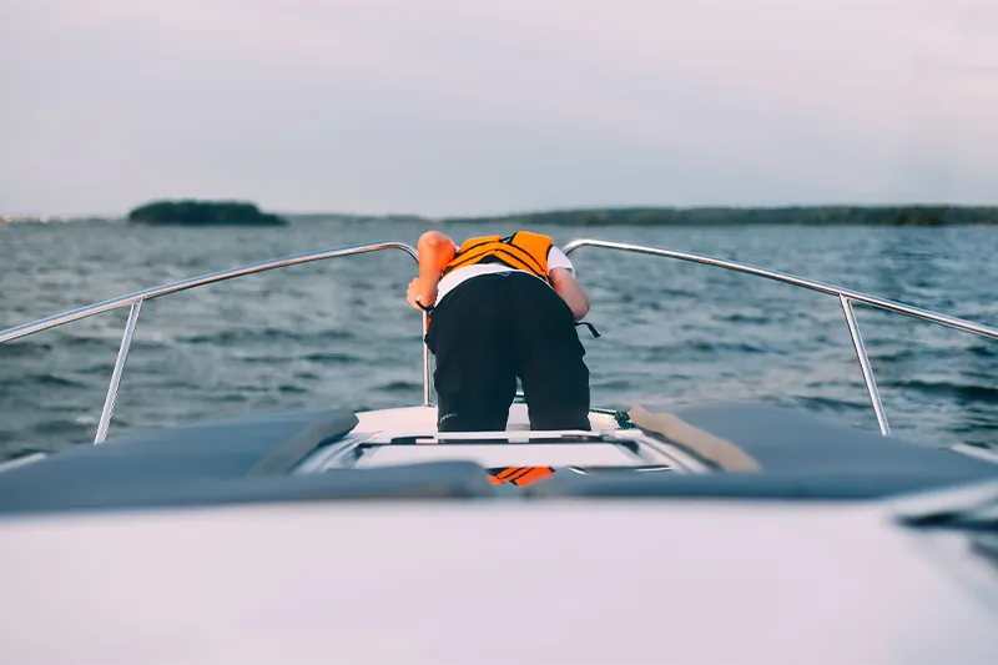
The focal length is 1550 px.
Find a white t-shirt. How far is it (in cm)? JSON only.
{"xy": [497, 267], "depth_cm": 360.4}
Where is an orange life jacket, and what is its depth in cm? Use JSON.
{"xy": [507, 252], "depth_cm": 369.6}
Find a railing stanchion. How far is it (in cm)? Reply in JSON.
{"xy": [117, 372], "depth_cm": 358.8}
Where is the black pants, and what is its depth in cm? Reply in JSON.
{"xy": [507, 352], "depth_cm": 351.1}
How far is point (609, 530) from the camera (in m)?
2.104
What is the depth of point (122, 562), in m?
2.101
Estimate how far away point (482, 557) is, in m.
2.087
